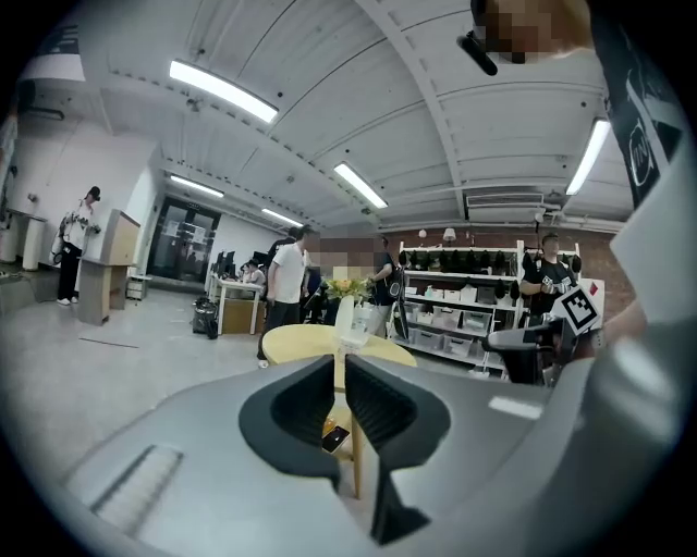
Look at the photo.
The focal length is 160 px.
Q1. Estimate the distance that separates the spot at (256, 322) and the spot at (297, 351). Answer in m. Format: JSON
A1. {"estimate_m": 2.46}

Q2. Compute the norm of the vector from the spot at (383, 301) to the spot at (473, 147). Answer in m. Format: JSON
A2. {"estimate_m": 2.39}

Q3. Which lies at the greater depth: the spot at (256, 322) or the spot at (205, 305)? Format: JSON
A3. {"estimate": "spot at (256, 322)"}

